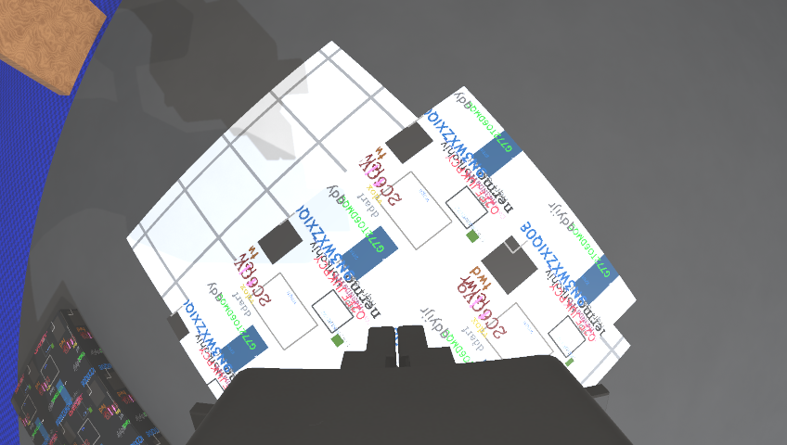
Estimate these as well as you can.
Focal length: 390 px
Q1. The sheet of paper at (412, 260): lateral and vertical shift needed to align the TCP?
A1. 1.3 cm to the right / 1.1 cm up

Q2. Point (337, 133): lateral and vertical shift needed to align the TCP?
[A] 4.2 cm to the left / 10.0 cm down
[B] 4.2 cm to the left / 10.0 cm up
[C] 4.2 cm to the right / 10.0 cm down
[D] 4.2 cm to the right / 10.0 cm up
A2. [B] 4.2 cm to the left / 10.0 cm up

Q3. Point (432, 195): lateral and vertical shift needed to align the TCP?
[A] 2.8 cm to the left / 5.4 cm up
[B] 2.8 cm to the right / 5.4 cm down
[C] 2.8 cm to the left / 5.4 cm down
[D] 2.8 cm to the right / 5.4 cm up
A3. [D] 2.8 cm to the right / 5.4 cm up

Q4. Point (203, 201): lateral and vertical shift needed to align the TCP?
[A] 14.9 cm to the left / 5.0 cm down
[B] 14.9 cm to the right / 5.0 cm up
[C] 14.9 cm to the left / 5.0 cm up
[D] 14.9 cm to the right / 5.0 cm down
A4. [C] 14.9 cm to the left / 5.0 cm up

Q5. Along the line the hand is pointing, how far ahead of the fingertips does the sheet of paper at (412, 260) lie?
[A] 11.7 cm
[B] 34.8 cm
[C] 16.9 cm
[D] 24.2 cm
A5. [A] 11.7 cm

Q6. Estimate how much forward motion is left before the fingertips come level with point (432, 195).
[A] 12.9 cm
[B] 6.8 cm
A6. [A] 12.9 cm

Q7. How far must the jaws travel forward to reach the level of point (337, 133)?
[A] 3.3 cm
[B] 7.0 cm
[C] 14.7 cm
[D] 31.0 cm
A7. [C] 14.7 cm

Q8. How far is it, along the gripper's heading, from the fingertips to point (203, 201)?
[A] 6.8 cm
[B] 3.3 cm
[C] 14.1 cm
[D] 29.0 cm
A8. [C] 14.1 cm

